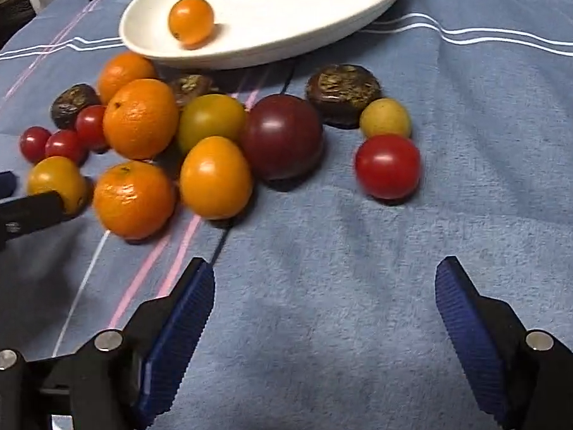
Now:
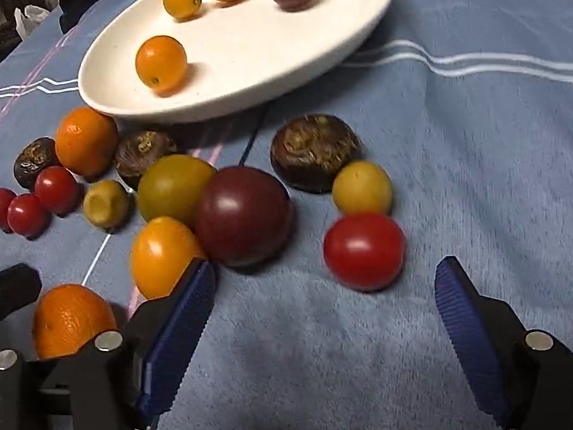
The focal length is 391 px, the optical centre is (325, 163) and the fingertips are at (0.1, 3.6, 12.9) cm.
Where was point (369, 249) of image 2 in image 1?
[393, 161]
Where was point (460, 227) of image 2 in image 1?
[465, 157]
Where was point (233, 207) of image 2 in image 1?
[276, 127]
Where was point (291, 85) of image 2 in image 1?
[324, 40]
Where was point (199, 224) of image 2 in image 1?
[245, 143]
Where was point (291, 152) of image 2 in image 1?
[324, 90]
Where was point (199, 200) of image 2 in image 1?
[243, 123]
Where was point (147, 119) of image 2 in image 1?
[190, 65]
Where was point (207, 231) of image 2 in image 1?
[253, 148]
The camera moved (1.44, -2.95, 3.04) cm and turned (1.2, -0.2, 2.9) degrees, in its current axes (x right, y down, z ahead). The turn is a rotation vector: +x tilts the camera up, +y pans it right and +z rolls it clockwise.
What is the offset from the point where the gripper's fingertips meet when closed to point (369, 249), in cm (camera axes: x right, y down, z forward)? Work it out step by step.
Match in image 1: (393, 161)
Lens distortion: small
Corrected for the turn = (393, 161) rotated by (-1.2, 0.2, -2.9) degrees = (394, 166)
Shift in y = 166 - 249 = -83 px
Pixels from centre = 166 - 163 = 3 px
Depth = (focal length * move down - pixels from centre * move ahead) / shift = (391 * (-2.95) - 3 * 3.04) / (-83) = (-1153.45 - 9.12) / (-83) = -1162.57 / (-83) = 14.0 cm
Right of the camera = (x - centre x) * depth / focal length = (369 - 325) * 14.0 / 391 = 1.6 cm
Down from the camera = (y - centre y) * depth / focal length = (249 - 163) * 14.0 / 391 = 3.1 cm
Offset = (right, down, depth) - fingertips = (1.6, 3.1, 14.0) - (0.1, 3.6, 12.9) = (1.5, -0.5, 1.1) cm
Is that point where the fingertips would close? maybe
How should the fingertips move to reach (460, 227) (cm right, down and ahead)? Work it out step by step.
Match in image 1: (465, 157)
Lens distortion: small
Corrected for the turn = (465, 157) rotated by (-1.2, 0.2, -2.9) degrees = (466, 158)
Shift in y = 158 - 227 = -69 px
Pixels from centre = 158 - 163 = -5 px
Depth = (focal length * move down - pixels from centre * move ahead) / shift = (391 * (-2.95) - (-5) * 3.04) / (-69) = (-1153.45 - (-15.2)) / (-69) = -1138.25 / (-69) = 16.5 cm
Right of the camera ≈ 5.9 cm
Down from the camera ≈ 2.8 cm
Offset = (right, down, depth) - fingertips = (5.9, 2.8, 16.5) - (0.1, 3.6, 12.9) = (5.8, -0.8, 3.6) cm
Is that point where the fingertips would close? no
